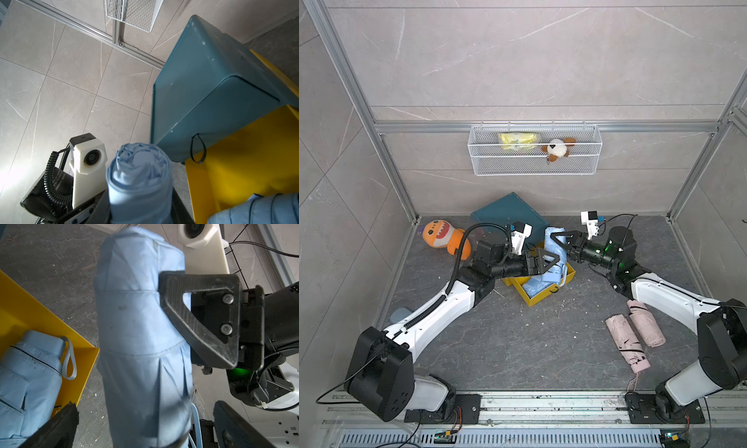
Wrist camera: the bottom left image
- Could you tell me the side and height adjustment to line the gripper up with the light-blue folding umbrella at 141,337? (Unit: inches)
- Move 0.1 inches to the left and 2.0 inches up to align with the light-blue folding umbrella at 141,337.
